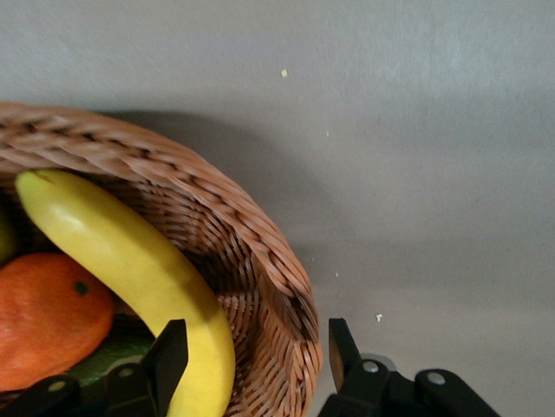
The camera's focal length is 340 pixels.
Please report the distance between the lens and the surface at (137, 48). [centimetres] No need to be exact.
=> approx. 19 cm
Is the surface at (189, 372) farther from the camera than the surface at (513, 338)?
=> nope
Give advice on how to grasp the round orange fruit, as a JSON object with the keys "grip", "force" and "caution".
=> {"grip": "close the fingers around opposite sides of the fruit", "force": "gentle", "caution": "avoid squeezing hard or knocking the neighbouring fruit"}
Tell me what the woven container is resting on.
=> The woven container is resting on a plain grey surface.
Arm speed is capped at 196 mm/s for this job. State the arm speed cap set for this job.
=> 196 mm/s
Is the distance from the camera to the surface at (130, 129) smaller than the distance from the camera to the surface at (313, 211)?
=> yep
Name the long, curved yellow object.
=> It is a banana.
